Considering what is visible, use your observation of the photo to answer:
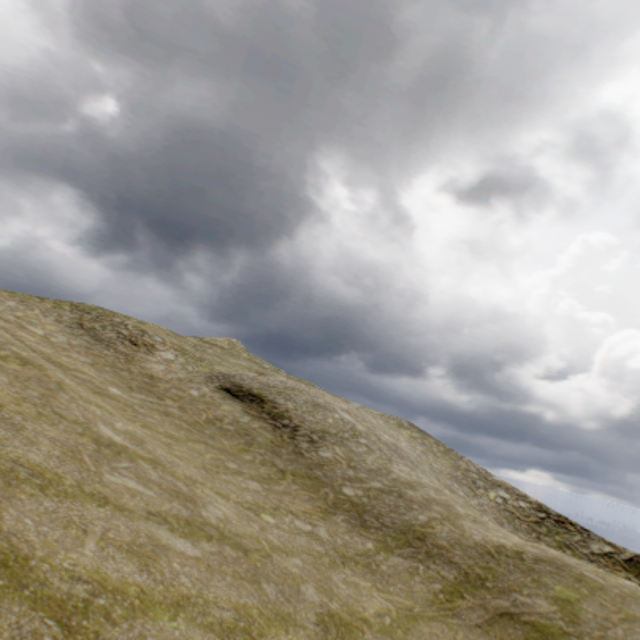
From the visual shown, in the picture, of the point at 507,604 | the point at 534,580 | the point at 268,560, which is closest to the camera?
the point at 268,560

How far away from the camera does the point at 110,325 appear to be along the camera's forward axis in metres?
39.2

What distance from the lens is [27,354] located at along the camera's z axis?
1568 centimetres

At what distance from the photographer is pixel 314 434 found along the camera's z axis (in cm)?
2876

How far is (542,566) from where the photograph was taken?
19.0 m

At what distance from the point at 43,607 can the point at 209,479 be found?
1201cm

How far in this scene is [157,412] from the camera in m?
24.7

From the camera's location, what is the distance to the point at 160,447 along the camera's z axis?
1818cm

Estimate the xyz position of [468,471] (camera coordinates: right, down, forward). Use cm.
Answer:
(1330, 1378, 4387)

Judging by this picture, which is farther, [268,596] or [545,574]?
[545,574]

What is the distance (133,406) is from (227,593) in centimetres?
1518

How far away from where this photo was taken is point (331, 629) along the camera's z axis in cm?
1166

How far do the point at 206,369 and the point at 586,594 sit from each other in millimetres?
29329

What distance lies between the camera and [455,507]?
25143mm

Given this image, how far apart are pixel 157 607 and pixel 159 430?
1436 cm

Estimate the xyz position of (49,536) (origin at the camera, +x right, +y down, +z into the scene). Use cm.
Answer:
(-424, 346, 793)

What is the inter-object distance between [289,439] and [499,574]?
41.9ft

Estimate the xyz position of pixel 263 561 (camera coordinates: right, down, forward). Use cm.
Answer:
(-145, 643, 1295)

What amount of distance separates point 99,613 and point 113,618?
0.21 meters

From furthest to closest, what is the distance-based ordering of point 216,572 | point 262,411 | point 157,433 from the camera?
point 262,411
point 157,433
point 216,572

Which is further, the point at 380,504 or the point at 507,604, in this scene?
the point at 380,504

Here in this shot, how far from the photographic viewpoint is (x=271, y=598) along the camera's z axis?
1131cm

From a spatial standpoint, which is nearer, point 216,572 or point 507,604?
point 216,572
